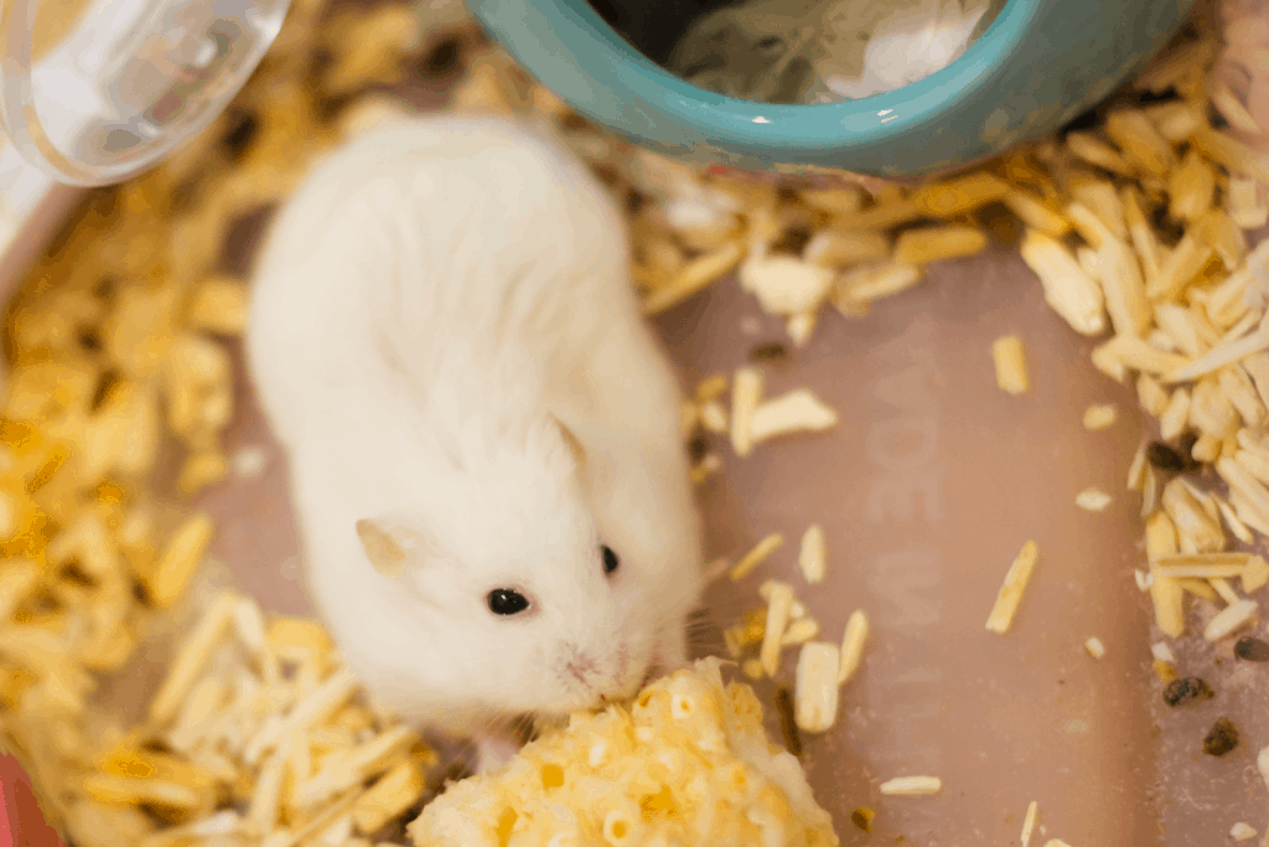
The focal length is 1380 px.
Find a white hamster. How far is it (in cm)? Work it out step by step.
Location: (475, 427)
Edge pixels: (399, 127), (550, 717)
Apparent size = sqrt((550 - 399)^2 + (717 - 127)^2) = 609 px
Physical size: about 8.0 cm
Depth = focal length * physical size / apparent size = 1380 * 8.0 / 609 = 18.1 cm
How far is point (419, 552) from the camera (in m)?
0.167
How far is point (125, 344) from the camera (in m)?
0.224
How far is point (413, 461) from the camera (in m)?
0.174
